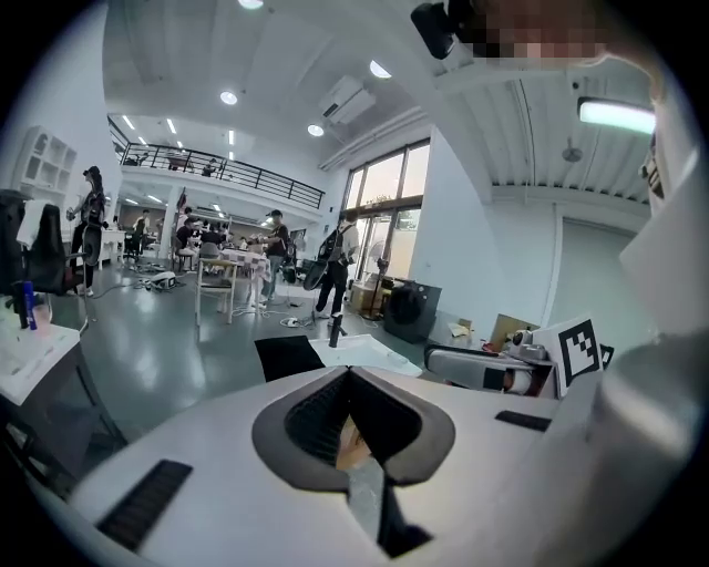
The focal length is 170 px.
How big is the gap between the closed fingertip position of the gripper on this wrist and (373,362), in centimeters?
73.1

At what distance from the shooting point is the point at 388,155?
170.11 inches

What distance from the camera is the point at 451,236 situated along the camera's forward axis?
2598 millimetres

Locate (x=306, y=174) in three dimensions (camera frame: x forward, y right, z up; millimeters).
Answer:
(5913, -1827, 4419)

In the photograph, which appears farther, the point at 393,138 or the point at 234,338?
the point at 393,138

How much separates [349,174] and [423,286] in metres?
5.701

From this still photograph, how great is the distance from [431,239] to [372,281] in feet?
4.730

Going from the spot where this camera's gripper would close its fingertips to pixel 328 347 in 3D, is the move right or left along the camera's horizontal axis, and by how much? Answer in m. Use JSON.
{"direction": "left", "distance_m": 0.124}

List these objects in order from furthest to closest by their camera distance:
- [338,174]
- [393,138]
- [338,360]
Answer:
[338,174] > [393,138] > [338,360]

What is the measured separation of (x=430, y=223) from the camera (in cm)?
293.3

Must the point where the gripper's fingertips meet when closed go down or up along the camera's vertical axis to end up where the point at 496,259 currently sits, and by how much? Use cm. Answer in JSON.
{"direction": "up", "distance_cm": 41.2}

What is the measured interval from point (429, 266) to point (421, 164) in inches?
106.30

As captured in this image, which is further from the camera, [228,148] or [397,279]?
[228,148]

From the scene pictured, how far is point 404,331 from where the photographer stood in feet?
7.690

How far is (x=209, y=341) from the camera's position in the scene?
119.1 centimetres

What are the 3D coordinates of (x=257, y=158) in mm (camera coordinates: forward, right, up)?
(4746, -3406, 4537)

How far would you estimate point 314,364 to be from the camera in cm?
54.8

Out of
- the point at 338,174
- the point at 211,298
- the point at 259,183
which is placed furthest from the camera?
the point at 338,174

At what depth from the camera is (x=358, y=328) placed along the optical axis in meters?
2.475

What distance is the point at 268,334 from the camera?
1636mm

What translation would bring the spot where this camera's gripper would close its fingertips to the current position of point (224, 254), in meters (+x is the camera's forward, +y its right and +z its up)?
(1.516, -1.460, 0.393)

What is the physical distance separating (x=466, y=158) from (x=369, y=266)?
10.890 feet

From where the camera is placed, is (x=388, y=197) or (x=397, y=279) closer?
(x=397, y=279)

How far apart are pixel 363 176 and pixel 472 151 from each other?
443.5cm

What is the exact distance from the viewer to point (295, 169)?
5.603m

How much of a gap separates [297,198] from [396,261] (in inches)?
186.36

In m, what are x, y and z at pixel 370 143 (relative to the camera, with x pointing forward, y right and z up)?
(4.208, 0.575, 4.301)
